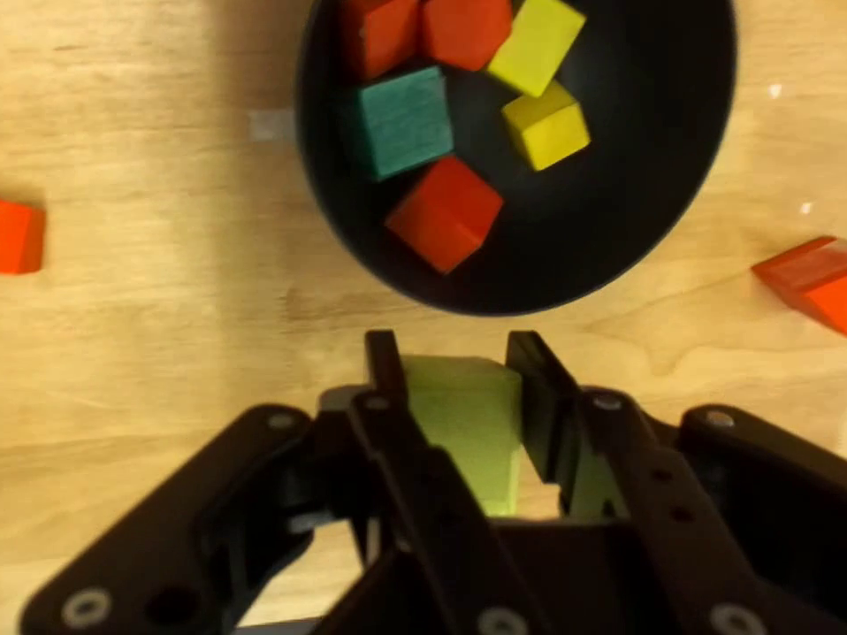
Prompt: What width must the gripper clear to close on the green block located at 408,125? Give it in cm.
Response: Roughly 4.1 cm

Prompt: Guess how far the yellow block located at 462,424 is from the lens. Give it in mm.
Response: Roughly 150 mm

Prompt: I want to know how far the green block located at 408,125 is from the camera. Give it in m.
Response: Roughly 0.271 m

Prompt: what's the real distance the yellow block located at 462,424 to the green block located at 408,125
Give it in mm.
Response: Roughly 161 mm

